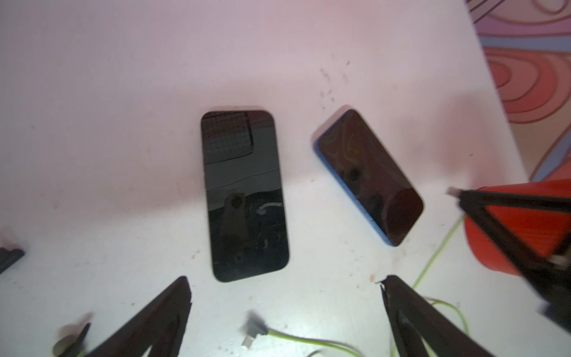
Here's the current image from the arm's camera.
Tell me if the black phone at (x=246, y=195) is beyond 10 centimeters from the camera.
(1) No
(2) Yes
2
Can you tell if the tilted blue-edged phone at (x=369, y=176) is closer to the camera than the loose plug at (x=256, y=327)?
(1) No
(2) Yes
1
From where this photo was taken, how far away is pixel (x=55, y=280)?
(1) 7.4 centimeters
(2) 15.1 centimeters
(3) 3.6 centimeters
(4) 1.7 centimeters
2
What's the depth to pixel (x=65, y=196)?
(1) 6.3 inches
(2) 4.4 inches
1
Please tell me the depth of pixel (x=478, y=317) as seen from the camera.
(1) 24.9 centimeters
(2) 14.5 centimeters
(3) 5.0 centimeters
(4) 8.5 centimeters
1
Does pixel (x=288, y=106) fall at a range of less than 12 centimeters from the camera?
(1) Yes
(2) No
2
